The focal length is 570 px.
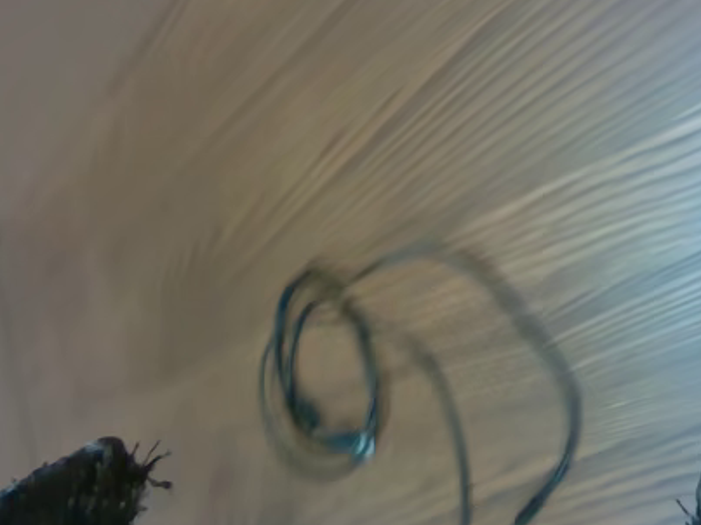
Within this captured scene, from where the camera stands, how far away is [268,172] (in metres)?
0.541

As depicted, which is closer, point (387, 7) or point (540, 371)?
point (540, 371)

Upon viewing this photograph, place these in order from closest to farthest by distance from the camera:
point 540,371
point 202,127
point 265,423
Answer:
point 540,371 → point 265,423 → point 202,127

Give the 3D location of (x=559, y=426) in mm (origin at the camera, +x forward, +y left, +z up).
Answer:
(348, -134, -106)

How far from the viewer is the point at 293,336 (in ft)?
1.735

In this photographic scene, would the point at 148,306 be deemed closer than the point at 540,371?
No

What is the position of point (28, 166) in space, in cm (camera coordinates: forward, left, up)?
(88.7, 46.2, 14.0)

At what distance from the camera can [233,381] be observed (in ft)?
1.965

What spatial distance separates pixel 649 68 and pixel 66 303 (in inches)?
33.38

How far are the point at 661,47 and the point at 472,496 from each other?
12.55 inches

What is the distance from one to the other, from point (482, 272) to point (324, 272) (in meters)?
0.159

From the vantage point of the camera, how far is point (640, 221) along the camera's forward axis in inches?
12.00

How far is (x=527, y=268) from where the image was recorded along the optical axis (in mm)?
358

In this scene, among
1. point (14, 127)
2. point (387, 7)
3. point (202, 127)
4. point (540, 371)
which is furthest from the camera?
point (14, 127)

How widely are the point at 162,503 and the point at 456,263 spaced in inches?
20.98

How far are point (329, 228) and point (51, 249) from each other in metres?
0.615

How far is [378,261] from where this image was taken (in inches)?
17.68

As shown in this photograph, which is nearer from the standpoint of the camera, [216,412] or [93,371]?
[216,412]

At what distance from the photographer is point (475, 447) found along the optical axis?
39.3 centimetres

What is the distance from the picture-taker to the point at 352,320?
473 millimetres

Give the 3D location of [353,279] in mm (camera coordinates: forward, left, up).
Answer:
(469, -4, -14)

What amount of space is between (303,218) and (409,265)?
0.125m

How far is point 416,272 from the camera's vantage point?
424 mm
